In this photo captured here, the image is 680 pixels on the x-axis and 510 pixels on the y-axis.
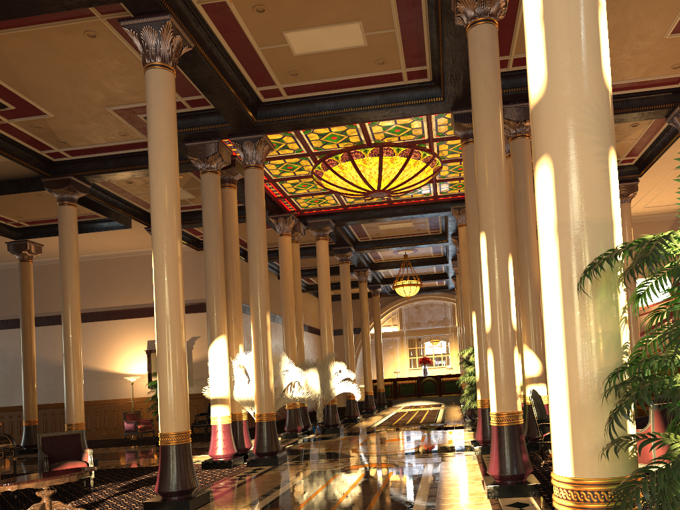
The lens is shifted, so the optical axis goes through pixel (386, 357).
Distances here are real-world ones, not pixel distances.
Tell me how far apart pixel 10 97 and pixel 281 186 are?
232 inches

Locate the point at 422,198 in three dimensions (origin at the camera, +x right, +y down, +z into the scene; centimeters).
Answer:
(92, -427, 1552)

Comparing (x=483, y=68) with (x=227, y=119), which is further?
(x=227, y=119)

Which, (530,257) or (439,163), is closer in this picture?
(530,257)

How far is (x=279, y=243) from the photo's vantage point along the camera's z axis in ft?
50.1

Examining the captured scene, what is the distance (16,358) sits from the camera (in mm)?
19914

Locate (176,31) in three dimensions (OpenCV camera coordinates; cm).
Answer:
(-261, -399, 706)

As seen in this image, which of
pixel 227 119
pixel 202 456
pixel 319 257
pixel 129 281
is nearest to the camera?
pixel 227 119

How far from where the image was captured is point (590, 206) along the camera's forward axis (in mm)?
2376

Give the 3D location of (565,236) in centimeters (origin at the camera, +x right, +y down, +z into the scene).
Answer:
(74, -50, 241)

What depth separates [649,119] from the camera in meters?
10.8

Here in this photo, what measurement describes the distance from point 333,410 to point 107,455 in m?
5.69

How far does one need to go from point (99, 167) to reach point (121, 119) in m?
2.01

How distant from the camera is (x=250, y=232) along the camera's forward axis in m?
10.4

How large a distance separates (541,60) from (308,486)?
6363 millimetres

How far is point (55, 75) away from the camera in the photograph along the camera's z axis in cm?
854

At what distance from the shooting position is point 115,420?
63.7 ft

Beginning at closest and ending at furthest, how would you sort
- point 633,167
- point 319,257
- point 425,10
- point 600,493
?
point 600,493 → point 425,10 → point 633,167 → point 319,257

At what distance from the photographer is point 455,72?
8.64 m

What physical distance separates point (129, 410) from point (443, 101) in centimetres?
1491

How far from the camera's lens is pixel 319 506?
21.4ft

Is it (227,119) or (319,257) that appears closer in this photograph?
(227,119)

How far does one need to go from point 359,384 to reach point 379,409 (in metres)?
5.82
